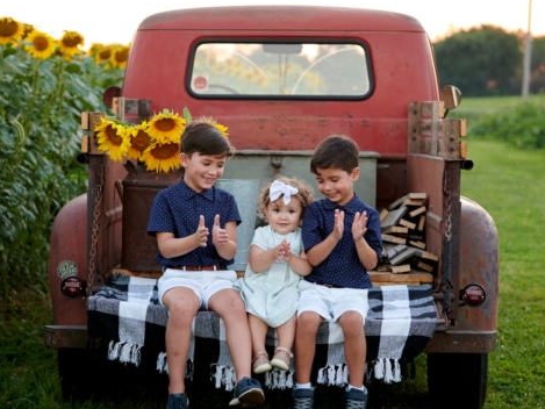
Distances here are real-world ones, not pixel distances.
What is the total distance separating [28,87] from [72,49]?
0.43 meters

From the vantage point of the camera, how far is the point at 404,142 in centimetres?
533

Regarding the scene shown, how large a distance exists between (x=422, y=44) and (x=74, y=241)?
247 cm

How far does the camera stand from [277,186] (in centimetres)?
395

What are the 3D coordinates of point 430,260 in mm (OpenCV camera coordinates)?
(686, 245, 4055)

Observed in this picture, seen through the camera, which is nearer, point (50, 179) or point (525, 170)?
point (50, 179)

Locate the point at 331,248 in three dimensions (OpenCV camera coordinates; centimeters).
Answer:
(24, 18, 375)

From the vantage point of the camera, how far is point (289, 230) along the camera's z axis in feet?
13.0

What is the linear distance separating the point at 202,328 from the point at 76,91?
3.90 meters

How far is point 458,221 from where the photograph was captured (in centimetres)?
379

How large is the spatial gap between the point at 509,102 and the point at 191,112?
36218 millimetres

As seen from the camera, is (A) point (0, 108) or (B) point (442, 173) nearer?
(B) point (442, 173)

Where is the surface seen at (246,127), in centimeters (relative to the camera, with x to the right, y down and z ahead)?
(-15, -45, 535)

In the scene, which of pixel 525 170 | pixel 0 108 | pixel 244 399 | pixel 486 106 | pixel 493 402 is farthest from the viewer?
pixel 486 106

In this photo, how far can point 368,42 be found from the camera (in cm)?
541

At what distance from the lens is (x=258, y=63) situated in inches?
219

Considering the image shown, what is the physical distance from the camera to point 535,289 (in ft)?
23.4

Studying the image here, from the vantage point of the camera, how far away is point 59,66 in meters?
6.09

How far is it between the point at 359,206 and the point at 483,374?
1.01m

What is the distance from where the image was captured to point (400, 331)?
3.65 metres

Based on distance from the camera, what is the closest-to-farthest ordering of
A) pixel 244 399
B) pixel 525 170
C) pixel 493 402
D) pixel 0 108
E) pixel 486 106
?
1. pixel 244 399
2. pixel 493 402
3. pixel 0 108
4. pixel 525 170
5. pixel 486 106

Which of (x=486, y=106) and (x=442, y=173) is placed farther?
(x=486, y=106)

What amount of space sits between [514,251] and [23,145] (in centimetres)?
492
